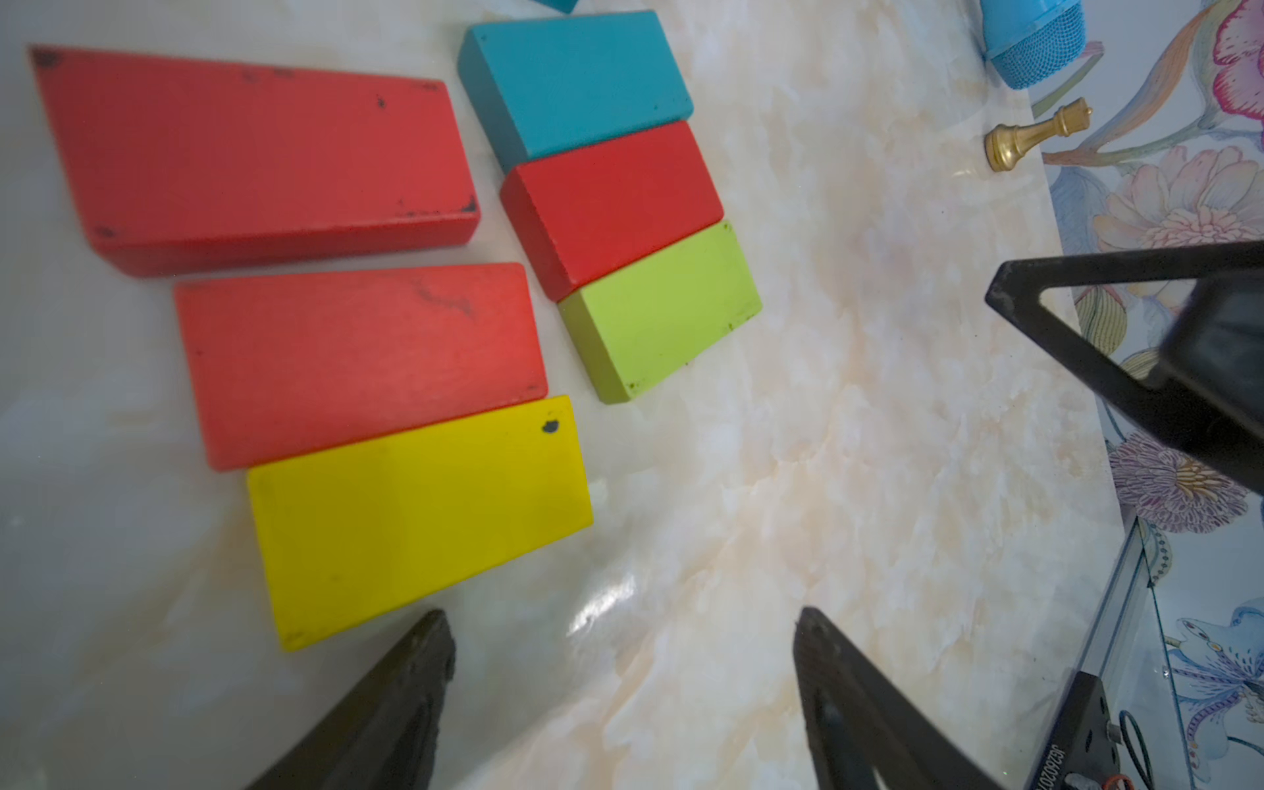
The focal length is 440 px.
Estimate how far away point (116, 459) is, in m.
0.075
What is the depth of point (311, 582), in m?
0.075
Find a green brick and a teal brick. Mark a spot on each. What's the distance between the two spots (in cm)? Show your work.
Green brick: at (642, 319), depth ≈ 11.6 cm
Teal brick: at (568, 83), depth ≈ 11.0 cm
Gap across the image ≈ 5.7 cm
Depth gap = 11.6 − 11.0 = 0.6 cm
Total distance = √(gap across the image² + depth gap²) = √(5.7² + 0.6²) = 5.7 cm
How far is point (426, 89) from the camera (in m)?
0.093
